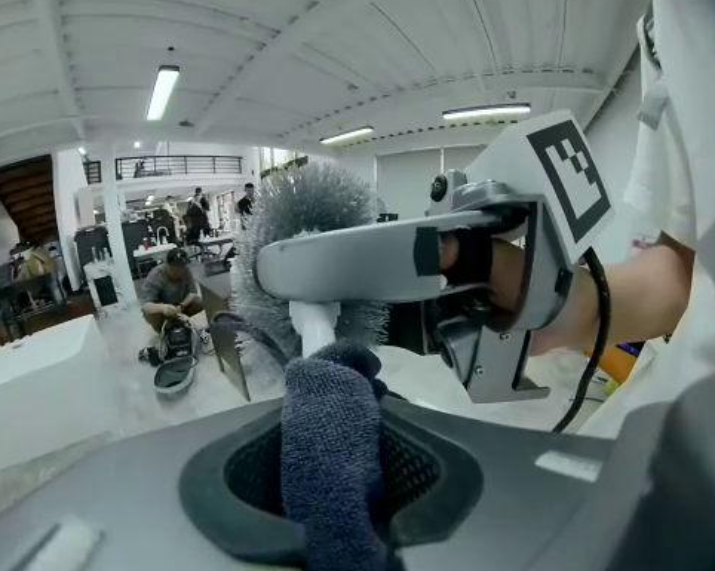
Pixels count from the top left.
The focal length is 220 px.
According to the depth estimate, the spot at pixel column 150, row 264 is 283 centimetres from the camera.
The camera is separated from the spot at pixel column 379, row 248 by 11 centimetres.
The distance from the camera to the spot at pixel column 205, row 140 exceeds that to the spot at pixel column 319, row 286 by 290 centimetres.
